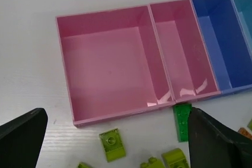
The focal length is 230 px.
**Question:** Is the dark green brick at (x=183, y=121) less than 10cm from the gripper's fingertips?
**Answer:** no

